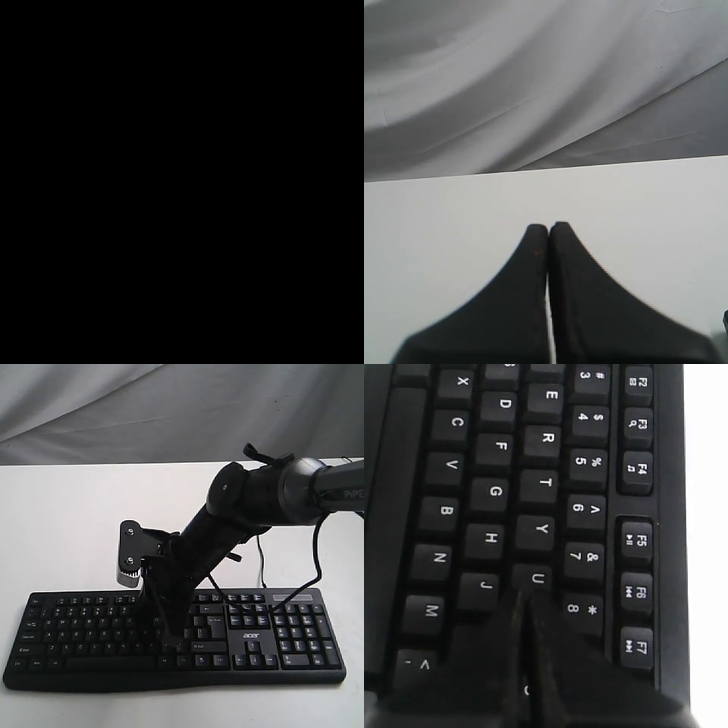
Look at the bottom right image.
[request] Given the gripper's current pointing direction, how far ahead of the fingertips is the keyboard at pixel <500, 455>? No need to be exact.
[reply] Around 5 centimeters forward.
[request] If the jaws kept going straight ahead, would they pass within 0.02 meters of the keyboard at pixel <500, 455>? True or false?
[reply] false
